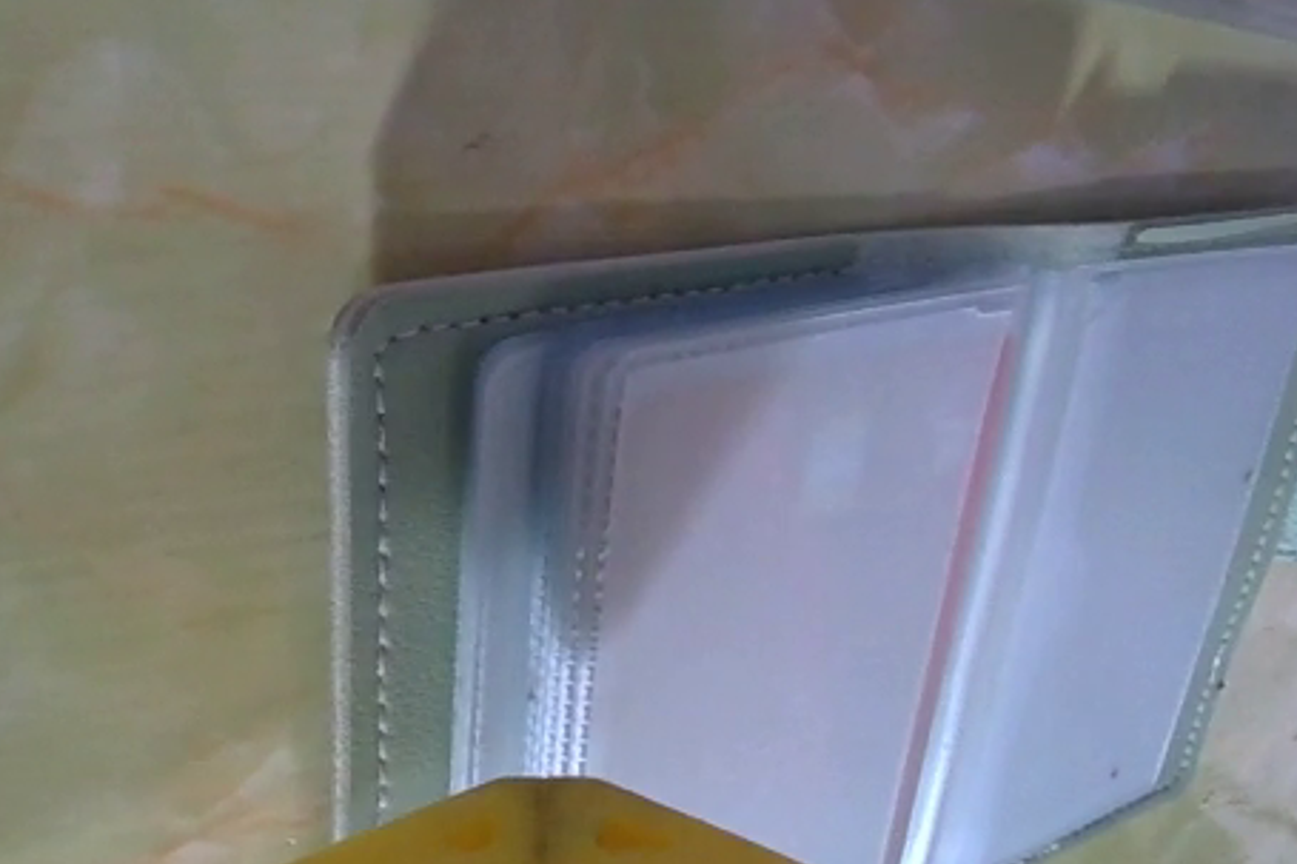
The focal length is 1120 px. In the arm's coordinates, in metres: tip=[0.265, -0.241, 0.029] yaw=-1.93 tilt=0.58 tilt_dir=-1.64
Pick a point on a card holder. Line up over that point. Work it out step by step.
Card holder: at (816, 534)
Spot straight below the gripper: (491, 714)
Error right in the image ≈ 0.037 m
Error up in the image ≈ 0.010 m
Image right, in the arm's axes = (cos(yaw), sin(yaw)) = (cos(-1.93), sin(-1.93)) = (-0.352, -0.936)
Image up, in the arm's axes = (-sin(yaw), cos(yaw)) = (0.936, -0.352)
Move = error right × image right + error up × image up = 0.037 × (-0.352, -0.936) + 0.010 × (0.936, -0.352) = (-0.004, -0.038) m
Target = tip + move = (0.265, -0.241) + (-0.004, -0.038) = (0.261, -0.279) m
Length of the move = √((-0.004)² + (-0.038)²) = 0.038 m
Lined up already (within 0.02 m)? 0.038 ≥ 0.02, so no
